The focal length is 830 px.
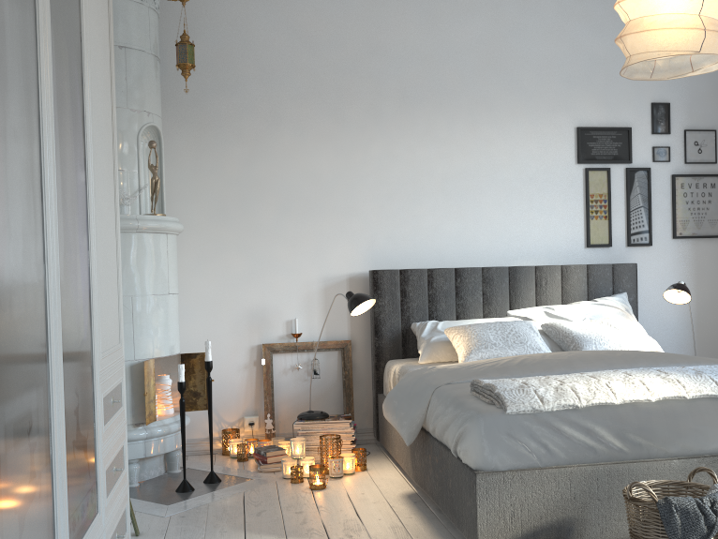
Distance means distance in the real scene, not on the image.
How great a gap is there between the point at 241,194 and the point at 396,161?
0.95 m

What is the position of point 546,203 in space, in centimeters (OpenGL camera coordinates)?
(118, 41, -521)

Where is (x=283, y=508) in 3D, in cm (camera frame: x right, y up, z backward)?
(-33, -106, -366)

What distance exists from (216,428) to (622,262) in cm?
274

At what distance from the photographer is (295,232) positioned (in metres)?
4.98

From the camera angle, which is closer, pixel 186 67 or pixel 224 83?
pixel 186 67

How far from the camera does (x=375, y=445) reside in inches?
194

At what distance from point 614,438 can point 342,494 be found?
4.68ft

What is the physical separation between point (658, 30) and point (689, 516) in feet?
4.64

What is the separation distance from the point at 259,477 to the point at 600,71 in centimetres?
326

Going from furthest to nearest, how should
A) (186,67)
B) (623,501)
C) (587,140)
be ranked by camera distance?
(587,140) > (186,67) > (623,501)

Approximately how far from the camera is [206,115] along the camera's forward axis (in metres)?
4.91

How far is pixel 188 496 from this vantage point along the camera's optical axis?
3912 mm

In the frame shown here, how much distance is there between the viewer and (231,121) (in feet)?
16.2

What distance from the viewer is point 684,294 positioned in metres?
4.75

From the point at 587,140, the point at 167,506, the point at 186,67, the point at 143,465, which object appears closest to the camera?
the point at 167,506

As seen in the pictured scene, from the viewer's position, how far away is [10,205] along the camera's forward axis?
206cm

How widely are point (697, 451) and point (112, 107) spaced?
234cm

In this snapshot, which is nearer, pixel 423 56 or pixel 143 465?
pixel 143 465

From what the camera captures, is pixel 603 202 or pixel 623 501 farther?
pixel 603 202

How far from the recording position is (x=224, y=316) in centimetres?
491

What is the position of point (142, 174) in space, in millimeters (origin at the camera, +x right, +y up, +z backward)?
(-1132, 493, -4408)

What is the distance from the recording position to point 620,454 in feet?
9.65
